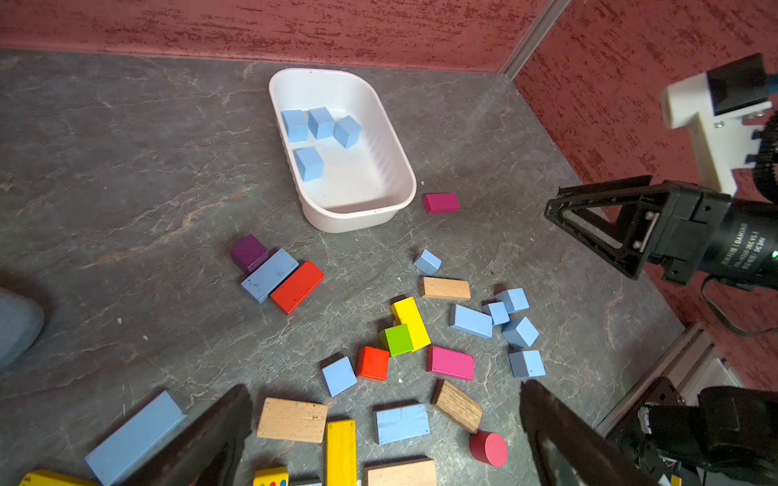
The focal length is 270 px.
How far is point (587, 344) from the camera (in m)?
0.456
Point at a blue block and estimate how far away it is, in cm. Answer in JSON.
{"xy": [276, 269], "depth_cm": 32.4}
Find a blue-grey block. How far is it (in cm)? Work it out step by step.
Location: (401, 424)
Endpoints: (376, 428), (428, 419)
Size in the image = sqrt((428 - 376)**2 + (428 - 419)**2) = 53 px
Real size ~ 6.0 cm
Distance = focal length * real size / size in the image = 270 * 6.0 / 53 = 30.6 cm
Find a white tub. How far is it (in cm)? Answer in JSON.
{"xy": [366, 186], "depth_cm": 43.7}
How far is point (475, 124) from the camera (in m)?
0.617
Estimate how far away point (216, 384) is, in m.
0.272
